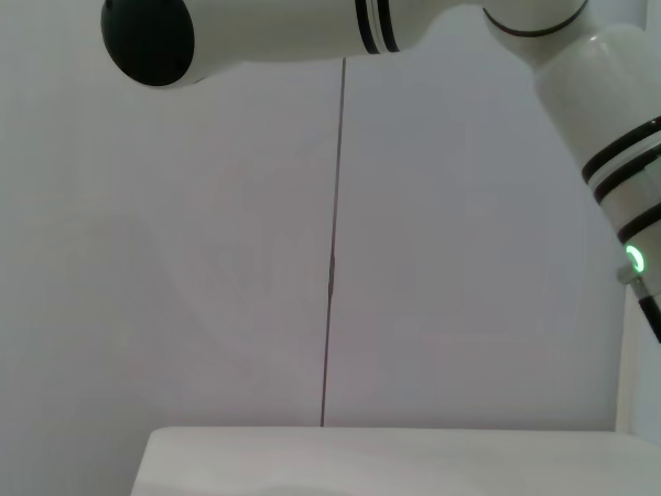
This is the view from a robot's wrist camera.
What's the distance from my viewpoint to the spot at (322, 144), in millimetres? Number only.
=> 743
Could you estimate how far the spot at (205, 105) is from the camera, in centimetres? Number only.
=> 71.9
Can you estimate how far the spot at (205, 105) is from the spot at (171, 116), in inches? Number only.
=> 1.5
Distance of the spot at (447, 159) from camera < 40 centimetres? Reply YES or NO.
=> NO
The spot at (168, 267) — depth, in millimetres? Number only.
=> 723
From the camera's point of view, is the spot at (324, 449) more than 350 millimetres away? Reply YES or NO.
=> YES
